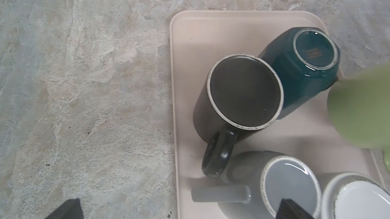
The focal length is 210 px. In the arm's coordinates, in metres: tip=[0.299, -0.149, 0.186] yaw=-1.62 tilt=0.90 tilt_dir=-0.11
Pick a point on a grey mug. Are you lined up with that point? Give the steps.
Grey mug: at (279, 192)
Going straight down, the gripper lands at: (169, 195)
Error right in the picture ~ 0.086 m
Error up in the picture ~ 0.003 m
Picture right, in the arm's axes = (cos(yaw), sin(yaw)) = (cos(-1.62), sin(-1.62)) = (-0.049, -0.999)
Picture up, in the arm's axes = (-sin(yaw), cos(yaw)) = (0.999, -0.049)
Move = error right * picture right + error up * picture up = 0.086 * (-0.049, -0.999) + 0.003 * (0.999, -0.049) = (-0.001, -0.086) m
Goal = tip + move = (0.299, -0.149) + (-0.001, -0.086) = (0.298, -0.235) m
Length of the move = sqrt((-0.001)**2 + (-0.086)**2) = 0.086 m
Lined up (within 0.02 m)? 0.086 >= 0.02, so no
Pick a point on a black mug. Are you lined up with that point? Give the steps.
Black mug: at (239, 94)
Going straight down, the gripper lands at: (169, 195)
Error right in the picture ~ 0.064 m
Error up in the picture ~ 0.085 m
Picture right, in the arm's axes = (cos(yaw), sin(yaw)) = (cos(-1.62), sin(-1.62)) = (-0.049, -0.999)
Picture up, in the arm's axes = (-sin(yaw), cos(yaw)) = (0.999, -0.049)
Move = error right * picture right + error up * picture up = 0.064 * (-0.049, -0.999) + 0.085 * (0.999, -0.049) = (0.082, -0.068) m
Goal = tip + move = (0.299, -0.149) + (0.082, -0.068) = (0.381, -0.217) m
Length of the move = sqrt(0.082**2 + (-0.068)**2) = 0.107 m
Lined up (within 0.02 m)? 0.107 >= 0.02, so no
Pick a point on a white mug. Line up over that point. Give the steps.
White mug: at (366, 210)
Going straight down, the gripper lands at: (169, 195)
Error right in the picture ~ 0.176 m
Error up in the picture ~ -0.010 m
Picture right, in the arm's axes = (cos(yaw), sin(yaw)) = (cos(-1.62), sin(-1.62)) = (-0.049, -0.999)
Picture up, in the arm's axes = (-sin(yaw), cos(yaw)) = (0.999, -0.049)
Move = error right * picture right + error up * picture up = 0.176 * (-0.049, -0.999) + (-0.010) * (0.999, -0.049) = (-0.019, -0.175) m
Goal = tip + move = (0.299, -0.149) + (-0.019, -0.175) = (0.280, -0.324) m
Length of the move = sqrt((-0.019)**2 + (-0.175)**2) = 0.176 m
Lined up before the move (within 0.02 m)? 0.176 >= 0.02, so no
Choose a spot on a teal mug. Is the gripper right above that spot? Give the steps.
Teal mug: at (302, 65)
Going straight down, the gripper lands at: (169, 195)
Error right in the picture ~ 0.124 m
Error up in the picture ~ 0.109 m
Picture right, in the arm's axes = (cos(yaw), sin(yaw)) = (cos(-1.62), sin(-1.62)) = (-0.049, -0.999)
Picture up, in the arm's axes = (-sin(yaw), cos(yaw)) = (0.999, -0.049)
Move = error right * picture right + error up * picture up = 0.124 * (-0.049, -0.999) + 0.109 * (0.999, -0.049) = (0.103, -0.129) m
Goal = tip + move = (0.299, -0.149) + (0.103, -0.129) = (0.402, -0.278) m
Length of the move = sqrt(0.103**2 + (-0.129)**2) = 0.165 m
Lined up (within 0.02 m)? 0.165 >= 0.02, so no
